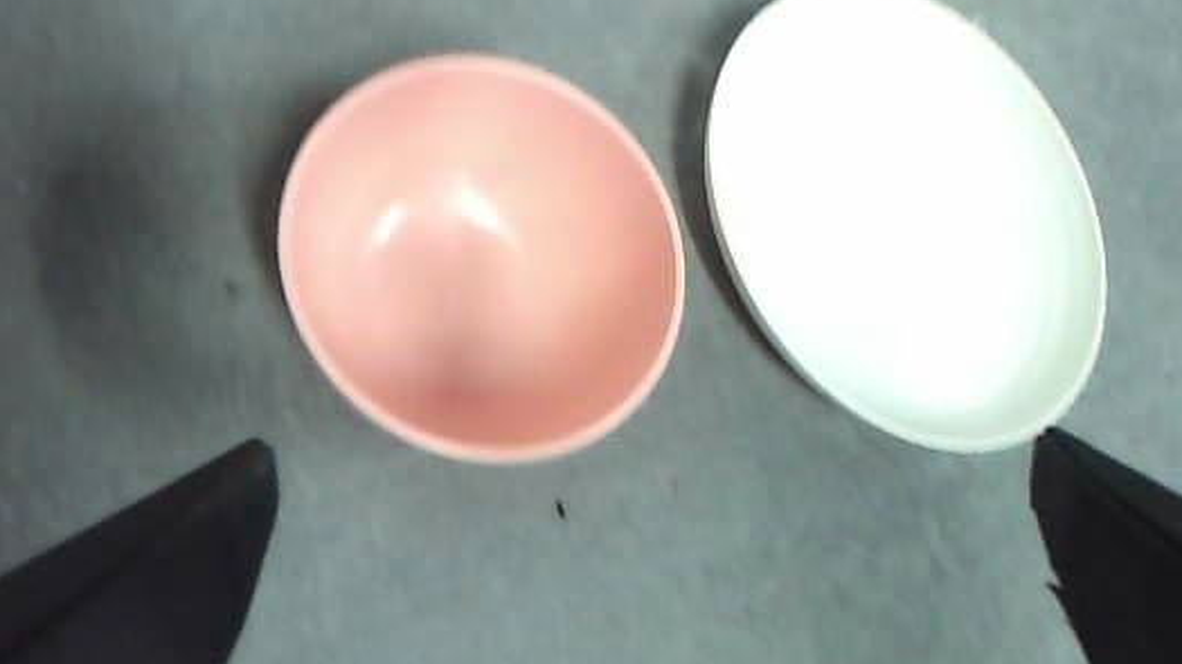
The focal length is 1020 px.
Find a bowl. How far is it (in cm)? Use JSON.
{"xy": [478, 239], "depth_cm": 35.0}
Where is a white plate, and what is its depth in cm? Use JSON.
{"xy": [908, 232], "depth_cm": 44.0}
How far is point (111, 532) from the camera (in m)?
0.10
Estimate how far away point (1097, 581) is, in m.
0.10
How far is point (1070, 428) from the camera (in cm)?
45.3
